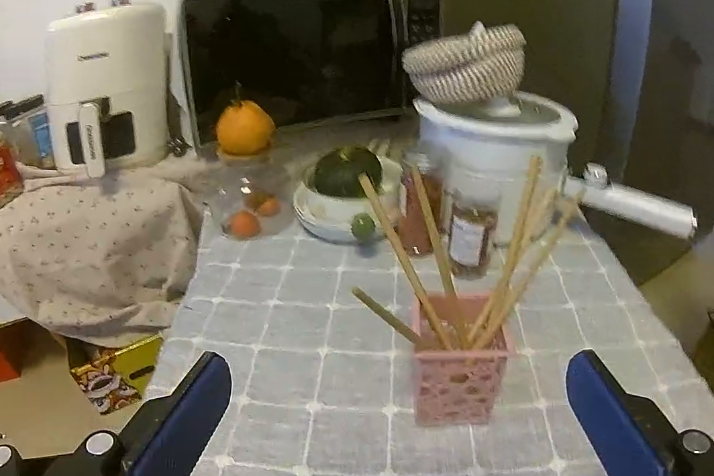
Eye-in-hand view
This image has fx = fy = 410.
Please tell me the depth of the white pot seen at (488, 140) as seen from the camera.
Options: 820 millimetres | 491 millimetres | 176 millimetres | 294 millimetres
491 millimetres

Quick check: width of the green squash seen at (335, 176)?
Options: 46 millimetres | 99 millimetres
99 millimetres

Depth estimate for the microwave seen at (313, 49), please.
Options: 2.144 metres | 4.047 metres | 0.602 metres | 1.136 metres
0.602 metres

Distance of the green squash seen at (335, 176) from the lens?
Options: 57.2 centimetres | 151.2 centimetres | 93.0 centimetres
57.2 centimetres

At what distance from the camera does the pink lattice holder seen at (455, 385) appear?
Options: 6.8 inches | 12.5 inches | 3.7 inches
12.5 inches

